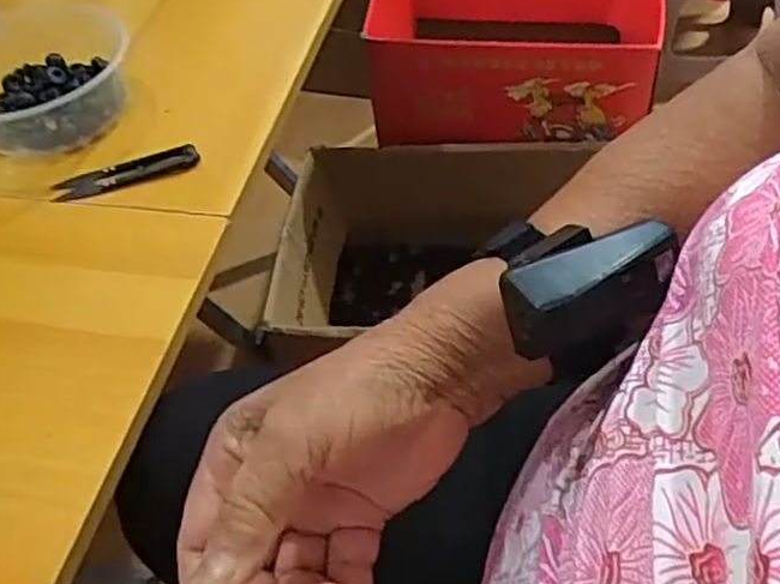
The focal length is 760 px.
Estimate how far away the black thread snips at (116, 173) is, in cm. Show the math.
Endpoints: (53, 193), (200, 154)
Physical span ≈ 10.8 cm
Apparent span = √((200 - 53)² + (193 - 154)²) = 152 px
Distance = focal length · physical span / apparent span = 760 · 10.8 / 152 = 54.0 cm
